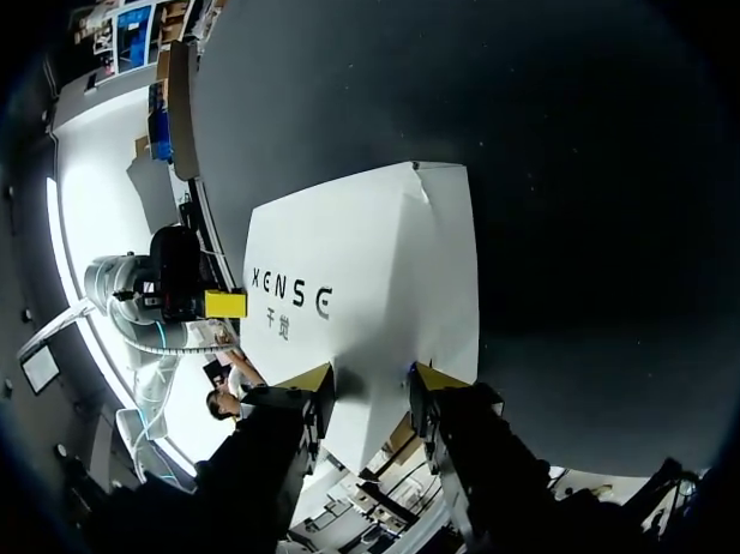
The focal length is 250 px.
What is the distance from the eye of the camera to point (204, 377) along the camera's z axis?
108.31 inches

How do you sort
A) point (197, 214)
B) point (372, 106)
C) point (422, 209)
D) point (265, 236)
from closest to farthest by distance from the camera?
point (422, 209)
point (372, 106)
point (265, 236)
point (197, 214)

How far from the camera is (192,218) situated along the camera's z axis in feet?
3.43

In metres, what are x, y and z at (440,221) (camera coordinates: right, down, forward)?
(0.029, -0.023, 0.101)

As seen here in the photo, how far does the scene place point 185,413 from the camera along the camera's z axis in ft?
8.14

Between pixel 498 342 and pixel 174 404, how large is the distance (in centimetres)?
402.6

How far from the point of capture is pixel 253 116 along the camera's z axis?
0.776 feet

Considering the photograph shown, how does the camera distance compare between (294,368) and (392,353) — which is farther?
(294,368)

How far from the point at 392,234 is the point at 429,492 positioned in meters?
2.65

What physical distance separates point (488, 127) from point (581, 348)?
0.12m

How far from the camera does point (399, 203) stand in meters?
0.09

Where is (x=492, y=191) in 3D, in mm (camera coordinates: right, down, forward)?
(58, -41, 105)

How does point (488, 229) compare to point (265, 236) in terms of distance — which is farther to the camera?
point (265, 236)

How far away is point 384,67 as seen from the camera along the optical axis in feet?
0.36

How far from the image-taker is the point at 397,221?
0.302 ft

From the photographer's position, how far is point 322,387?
88 millimetres

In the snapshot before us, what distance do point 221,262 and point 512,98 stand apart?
1.37 meters

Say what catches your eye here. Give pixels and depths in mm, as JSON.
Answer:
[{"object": "box", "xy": [372, 278], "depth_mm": 98}]
